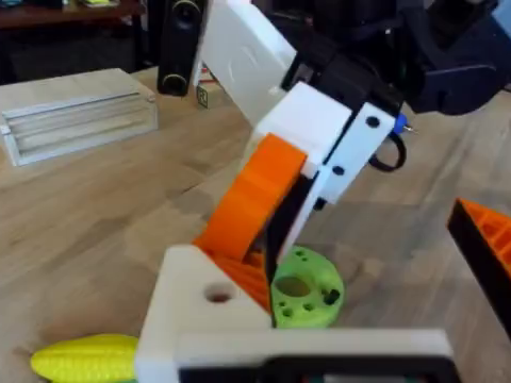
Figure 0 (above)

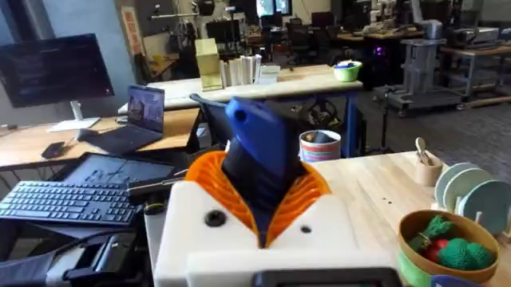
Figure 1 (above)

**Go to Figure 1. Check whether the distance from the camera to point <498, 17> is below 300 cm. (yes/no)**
No

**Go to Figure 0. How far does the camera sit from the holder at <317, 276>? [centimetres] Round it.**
About 34 cm

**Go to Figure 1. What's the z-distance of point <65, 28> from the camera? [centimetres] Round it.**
About 256 cm

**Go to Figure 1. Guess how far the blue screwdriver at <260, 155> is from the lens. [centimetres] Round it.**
About 17 cm

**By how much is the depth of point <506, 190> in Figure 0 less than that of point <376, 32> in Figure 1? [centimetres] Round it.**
404 cm

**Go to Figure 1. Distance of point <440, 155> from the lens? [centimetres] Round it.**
About 260 cm

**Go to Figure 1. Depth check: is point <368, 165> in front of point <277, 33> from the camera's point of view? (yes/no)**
Yes

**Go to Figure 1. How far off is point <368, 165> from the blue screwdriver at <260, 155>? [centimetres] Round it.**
About 78 cm

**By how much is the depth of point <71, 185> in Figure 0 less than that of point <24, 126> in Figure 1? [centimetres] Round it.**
139 cm

